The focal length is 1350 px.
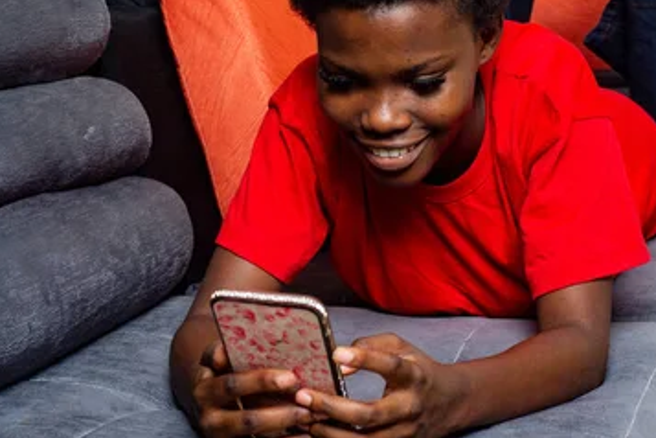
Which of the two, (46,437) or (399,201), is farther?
(399,201)

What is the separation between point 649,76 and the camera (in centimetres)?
211

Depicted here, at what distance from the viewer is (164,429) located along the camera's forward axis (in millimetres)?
1285

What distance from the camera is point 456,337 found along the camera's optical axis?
1507mm

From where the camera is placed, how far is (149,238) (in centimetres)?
166

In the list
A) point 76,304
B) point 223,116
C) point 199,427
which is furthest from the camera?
point 223,116

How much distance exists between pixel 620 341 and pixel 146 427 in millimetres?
520

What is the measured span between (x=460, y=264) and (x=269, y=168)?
0.25m

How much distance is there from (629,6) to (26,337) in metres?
1.18

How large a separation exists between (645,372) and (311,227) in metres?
0.39

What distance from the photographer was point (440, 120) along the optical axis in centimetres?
126

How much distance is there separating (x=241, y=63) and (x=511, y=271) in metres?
0.54

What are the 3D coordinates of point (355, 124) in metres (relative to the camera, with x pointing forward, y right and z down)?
(1.27, 0.03, -0.09)

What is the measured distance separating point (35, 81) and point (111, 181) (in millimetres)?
160

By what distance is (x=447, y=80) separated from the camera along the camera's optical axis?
4.14 ft

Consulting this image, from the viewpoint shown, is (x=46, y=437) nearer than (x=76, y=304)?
Yes

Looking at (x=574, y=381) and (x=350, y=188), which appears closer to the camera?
(x=574, y=381)

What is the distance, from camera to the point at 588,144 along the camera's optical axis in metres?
1.43

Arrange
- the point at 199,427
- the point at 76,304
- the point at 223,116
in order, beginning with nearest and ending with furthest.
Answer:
1. the point at 199,427
2. the point at 76,304
3. the point at 223,116

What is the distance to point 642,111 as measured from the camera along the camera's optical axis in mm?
1985

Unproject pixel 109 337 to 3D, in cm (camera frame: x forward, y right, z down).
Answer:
(160, -26, 14)

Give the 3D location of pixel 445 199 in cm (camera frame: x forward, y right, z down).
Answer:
(150, 13, -2)

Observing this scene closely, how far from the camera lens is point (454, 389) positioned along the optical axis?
3.83 ft
